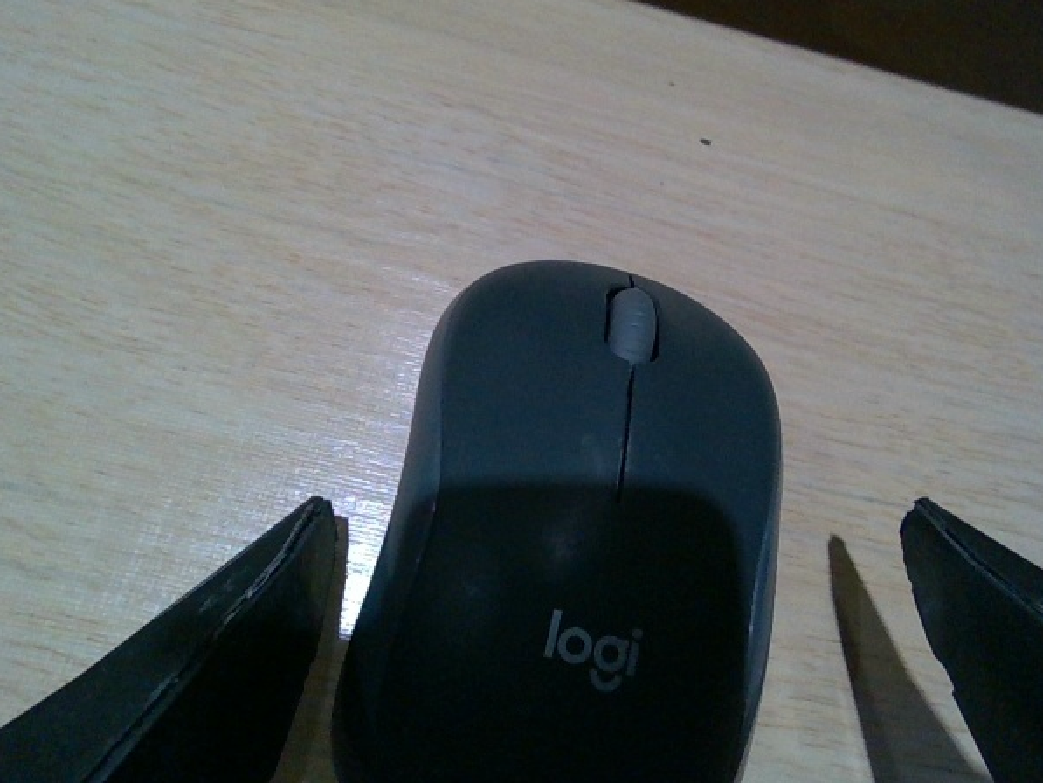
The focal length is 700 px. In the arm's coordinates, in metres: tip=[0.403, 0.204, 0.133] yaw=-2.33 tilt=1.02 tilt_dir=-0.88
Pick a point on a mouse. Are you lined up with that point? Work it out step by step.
Mouse: at (591, 504)
Going straight down, the gripper lands at: (610, 527)
Error right in the picture ≈ -0.006 m
Error up in the picture ≈ -0.001 m
Picture right, in the arm's axes = (cos(yaw), sin(yaw)) = (cos(-2.33), sin(-2.33)) = (-0.688, -0.725)
Picture up, in the arm's axes = (-sin(yaw), cos(yaw)) = (0.725, -0.688)
Move = error right × picture right + error up × picture up = -0.006 × (-0.688, -0.725) + (-0.001) × (0.725, -0.688) = (0.003, 0.005) m
New position = tip + move = (0.403, 0.204) + (0.003, 0.005) = (0.406, 0.209) m
Length of the move = √(0.003² + 0.005²) = 0.006 m
Lined up (within 0.02 m)? 0.006 < 0.02, so yes
